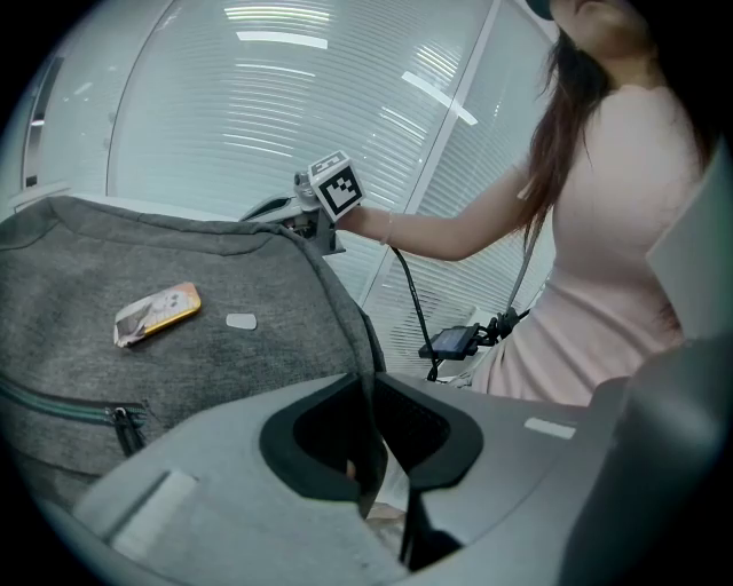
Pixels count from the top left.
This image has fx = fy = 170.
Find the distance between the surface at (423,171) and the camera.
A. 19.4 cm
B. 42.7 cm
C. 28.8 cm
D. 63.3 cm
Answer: B.
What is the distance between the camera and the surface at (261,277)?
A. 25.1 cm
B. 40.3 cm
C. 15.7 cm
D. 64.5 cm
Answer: C.
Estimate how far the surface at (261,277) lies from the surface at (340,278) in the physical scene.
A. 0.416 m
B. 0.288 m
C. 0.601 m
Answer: A.
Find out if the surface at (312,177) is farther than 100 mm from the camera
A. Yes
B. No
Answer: A.
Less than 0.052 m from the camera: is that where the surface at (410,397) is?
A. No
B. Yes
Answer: A.
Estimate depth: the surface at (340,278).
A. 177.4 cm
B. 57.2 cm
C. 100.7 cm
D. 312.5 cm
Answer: B.
